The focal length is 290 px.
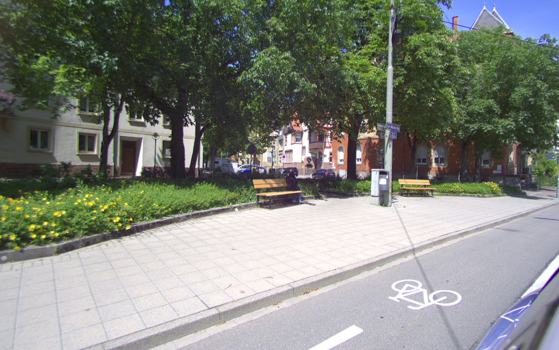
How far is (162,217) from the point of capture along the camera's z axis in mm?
6146

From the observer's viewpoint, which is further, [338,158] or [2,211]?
[338,158]

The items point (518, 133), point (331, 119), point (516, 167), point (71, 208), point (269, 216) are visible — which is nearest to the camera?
point (71, 208)

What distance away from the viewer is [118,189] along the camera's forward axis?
728cm

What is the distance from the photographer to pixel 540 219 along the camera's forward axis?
9.89 meters

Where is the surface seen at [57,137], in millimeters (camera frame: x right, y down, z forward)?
(-16378, -2627, 21288)

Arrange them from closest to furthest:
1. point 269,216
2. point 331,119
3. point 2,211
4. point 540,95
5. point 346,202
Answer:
point 2,211
point 269,216
point 346,202
point 331,119
point 540,95

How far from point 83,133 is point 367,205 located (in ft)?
74.4

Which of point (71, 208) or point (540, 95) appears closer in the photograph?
point (71, 208)

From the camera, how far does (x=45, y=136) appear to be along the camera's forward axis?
21.2 m

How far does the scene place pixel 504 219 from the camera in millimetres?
9419

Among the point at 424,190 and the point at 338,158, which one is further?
the point at 338,158

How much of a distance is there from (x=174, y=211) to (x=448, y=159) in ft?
120

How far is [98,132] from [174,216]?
2156 centimetres

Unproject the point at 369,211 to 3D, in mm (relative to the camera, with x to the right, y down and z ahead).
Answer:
(2826, 1091, 9228)

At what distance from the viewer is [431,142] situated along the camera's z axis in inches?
1282

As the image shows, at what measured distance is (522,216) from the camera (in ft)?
34.4

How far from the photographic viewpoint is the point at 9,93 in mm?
18943

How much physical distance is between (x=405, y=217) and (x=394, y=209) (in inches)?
50.0

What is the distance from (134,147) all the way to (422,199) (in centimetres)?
2373

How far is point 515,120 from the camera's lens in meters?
17.5

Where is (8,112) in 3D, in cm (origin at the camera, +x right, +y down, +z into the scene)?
(-1774, -392, 1889)

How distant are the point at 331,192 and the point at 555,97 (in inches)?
579
